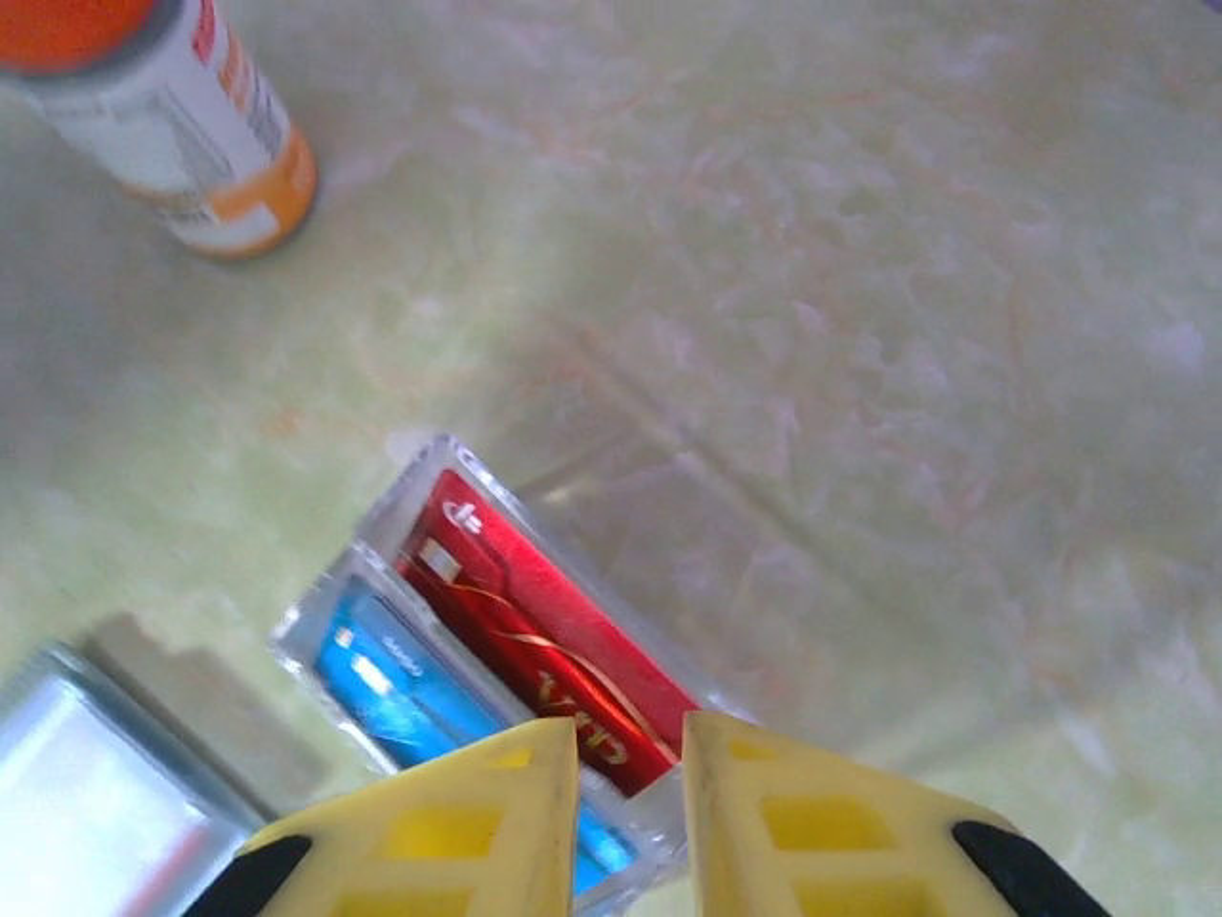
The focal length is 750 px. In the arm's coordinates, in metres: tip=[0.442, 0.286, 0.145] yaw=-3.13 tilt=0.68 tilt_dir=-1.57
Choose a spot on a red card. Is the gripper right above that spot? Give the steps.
Red card: pixel (535, 642)
Spot straight below the gripper: (627, 703)
Offset right in the image: about -0.022 m
Offset up in the image: about 0.014 m
Image right, in the arm's axes = (cos(yaw), sin(yaw)) = (cos(-3.13), sin(-3.13)) = (-1.000, -0.012)
Image up, in the arm's axes = (-sin(yaw), cos(yaw)) = (0.012, -1.000)
Move = offset right * image right + offset up * image up = -0.022 * (-1.000, -0.012) + 0.014 * (0.012, -1.000) = (0.022, -0.014) m
Target = tip + move = (0.442, 0.286) + (0.022, -0.014) = (0.464, 0.272) m
Distance to move = sqrt(0.022^2 + (-0.014)^2) = 0.026 m
Lined up (within 0.02 m)? 0.026 >= 0.02, so no
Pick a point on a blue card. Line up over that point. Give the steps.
Blue card: pixel (392, 688)
Spot straight below the gripper: (627, 703)
Offset right in the image: about -0.059 m
Offset up in the image: about 0.004 m
Image right, in the arm's axes = (cos(yaw), sin(yaw)) = (cos(-3.13), sin(-3.13)) = (-1.000, -0.012)
Image up, in the arm's axes = (-sin(yaw), cos(yaw)) = (0.012, -1.000)
Move = offset right * image right + offset up * image up = -0.059 * (-1.000, -0.012) + 0.004 * (0.012, -1.000) = (0.059, -0.003) m
Target = tip + move = (0.442, 0.286) + (0.059, -0.003) = (0.501, 0.283) m
Distance to move = sqrt(0.059^2 + (-0.003)^2) = 0.059 m
Already lined up (within 0.02 m)? 0.059 >= 0.02, so no
